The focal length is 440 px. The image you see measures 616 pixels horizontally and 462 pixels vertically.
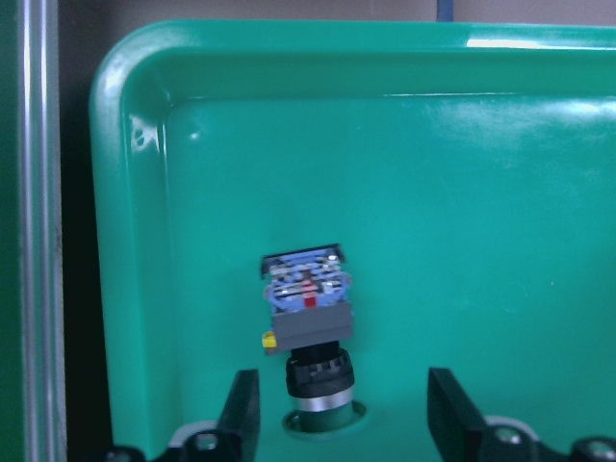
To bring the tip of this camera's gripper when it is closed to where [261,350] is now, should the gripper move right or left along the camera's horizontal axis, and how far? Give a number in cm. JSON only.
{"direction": "left", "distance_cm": 3.6}

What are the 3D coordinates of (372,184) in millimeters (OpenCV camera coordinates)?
(29, -22, 224)

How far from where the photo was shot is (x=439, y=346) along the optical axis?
230 mm

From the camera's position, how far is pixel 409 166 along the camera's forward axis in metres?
0.227

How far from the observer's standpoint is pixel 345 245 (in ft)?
0.725

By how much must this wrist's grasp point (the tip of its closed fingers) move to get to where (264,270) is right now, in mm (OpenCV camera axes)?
(-32, -42, 30)

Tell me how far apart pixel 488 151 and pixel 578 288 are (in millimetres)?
92

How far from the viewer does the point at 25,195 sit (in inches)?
5.19

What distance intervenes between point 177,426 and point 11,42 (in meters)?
0.161

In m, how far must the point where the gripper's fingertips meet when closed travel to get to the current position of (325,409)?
0.030

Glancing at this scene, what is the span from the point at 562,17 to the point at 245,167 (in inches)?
7.63

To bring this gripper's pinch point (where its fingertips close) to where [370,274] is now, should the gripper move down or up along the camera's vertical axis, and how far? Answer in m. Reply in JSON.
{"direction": "up", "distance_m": 0.037}

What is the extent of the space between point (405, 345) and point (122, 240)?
0.143 metres

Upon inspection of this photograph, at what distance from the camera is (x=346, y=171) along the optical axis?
221mm

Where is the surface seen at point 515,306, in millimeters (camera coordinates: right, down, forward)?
(108, 42, 237)

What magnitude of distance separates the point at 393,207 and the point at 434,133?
0.145 feet

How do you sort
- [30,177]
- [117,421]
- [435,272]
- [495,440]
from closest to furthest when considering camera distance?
[495,440] < [30,177] < [117,421] < [435,272]

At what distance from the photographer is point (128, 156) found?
177 millimetres

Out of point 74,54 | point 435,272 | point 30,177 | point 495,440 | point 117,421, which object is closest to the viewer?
point 495,440

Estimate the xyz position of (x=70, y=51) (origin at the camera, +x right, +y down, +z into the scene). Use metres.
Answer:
(-0.107, -0.078, 0.195)

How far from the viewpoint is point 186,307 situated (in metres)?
0.206

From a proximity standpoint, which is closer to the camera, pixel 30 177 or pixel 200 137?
pixel 30 177

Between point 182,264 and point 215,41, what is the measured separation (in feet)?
0.322

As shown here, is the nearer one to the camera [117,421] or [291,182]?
[117,421]

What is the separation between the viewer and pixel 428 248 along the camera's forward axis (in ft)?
0.751

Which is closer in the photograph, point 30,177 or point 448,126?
point 30,177

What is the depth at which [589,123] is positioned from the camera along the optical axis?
0.802ft
